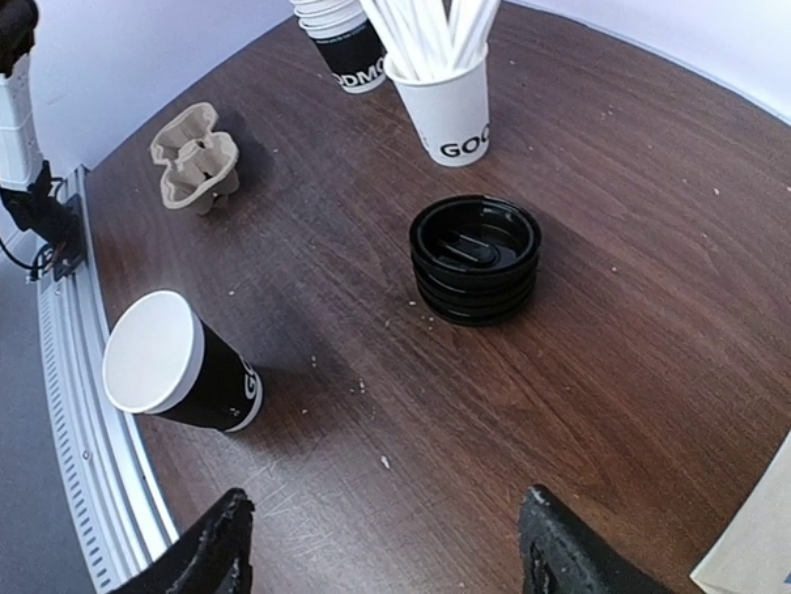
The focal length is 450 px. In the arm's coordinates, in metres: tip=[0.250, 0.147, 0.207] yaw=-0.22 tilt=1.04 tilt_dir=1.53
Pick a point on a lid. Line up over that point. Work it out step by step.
Lid: at (153, 359)
Going straight down, the gripper lands at: (474, 528)
Gap right in the picture ~ -0.181 m
Gap up in the picture ~ 0.097 m
Picture right, in the arm's axes = (cos(yaw), sin(yaw)) = (cos(-0.22), sin(-0.22)) = (0.976, -0.218)
Picture up, in the arm's axes = (-sin(yaw), cos(yaw)) = (0.218, 0.976)
Move = gap right * picture right + gap up * picture up = -0.181 * (0.976, -0.218) + 0.097 * (0.218, 0.976) = (-0.156, 0.134) m
New position = tip + move = (0.250, 0.147) + (-0.156, 0.134) = (0.094, 0.281) m
Length of the move = sqrt((-0.156)**2 + 0.134**2) = 0.206 m
Lined up already (within 0.02 m)? 0.206 >= 0.02, so no
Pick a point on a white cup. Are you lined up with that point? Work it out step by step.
White cup: at (446, 109)
Going straight down, the gripper lands at: (474, 528)
Gap right in the picture ~ 0.024 m (as if seen from straight overhead; perspective puts the point's pixel left of the landing spot)
Gap up in the picture ~ 0.300 m
Picture right, in the arm's axes = (cos(yaw), sin(yaw)) = (cos(-0.22), sin(-0.22)) = (0.976, -0.218)
Picture up, in the arm's axes = (-sin(yaw), cos(yaw)) = (0.218, 0.976)
Move = gap right * picture right + gap up * picture up = 0.024 * (0.976, -0.218) + 0.300 * (0.218, 0.976) = (0.089, 0.288) m
New position = tip + move = (0.250, 0.147) + (0.089, 0.288) = (0.339, 0.435) m
Length of the move = sqrt(0.089**2 + 0.288**2) = 0.301 m
Lined up (within 0.02 m)? 0.301 >= 0.02, so no
